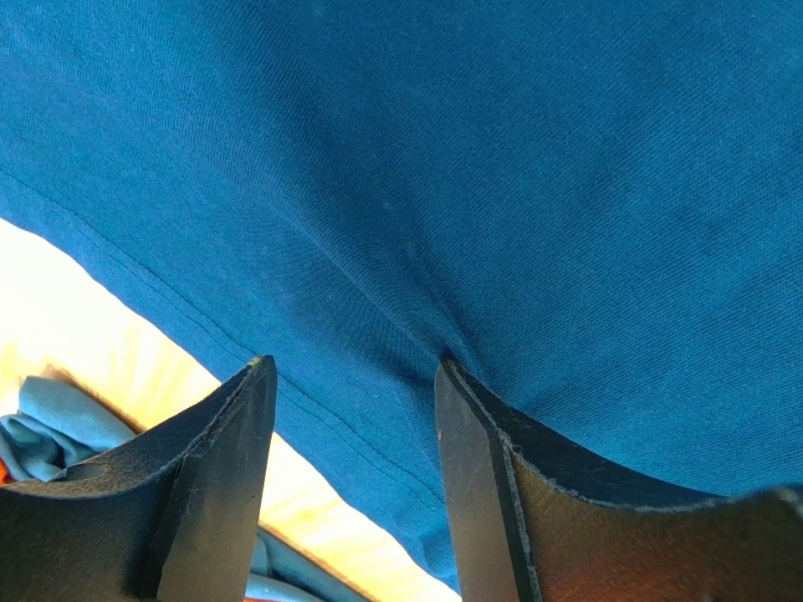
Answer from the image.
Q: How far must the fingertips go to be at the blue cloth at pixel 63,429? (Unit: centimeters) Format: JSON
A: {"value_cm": 17.0}
